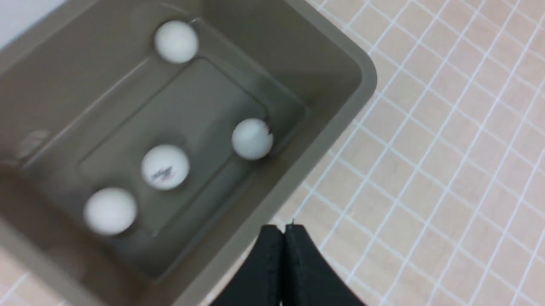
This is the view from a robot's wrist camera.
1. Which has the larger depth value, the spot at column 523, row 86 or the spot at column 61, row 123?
The spot at column 523, row 86
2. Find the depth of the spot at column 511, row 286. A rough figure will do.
~16in
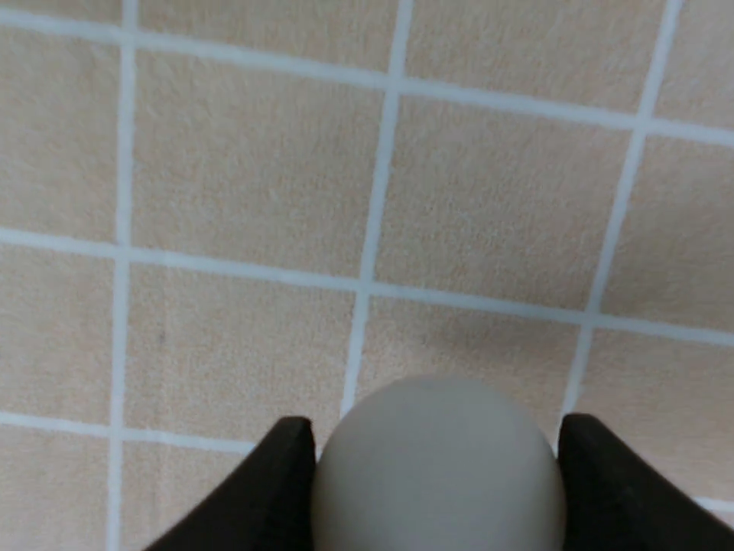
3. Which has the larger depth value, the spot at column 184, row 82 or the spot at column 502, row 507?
The spot at column 184, row 82
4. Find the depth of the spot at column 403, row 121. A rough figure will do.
~5in
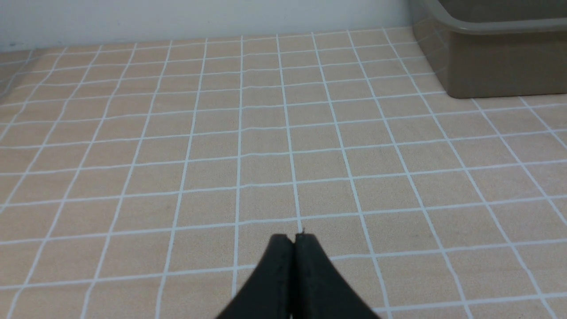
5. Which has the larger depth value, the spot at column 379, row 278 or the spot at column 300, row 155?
The spot at column 300, row 155
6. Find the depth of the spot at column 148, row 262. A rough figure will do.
~11in
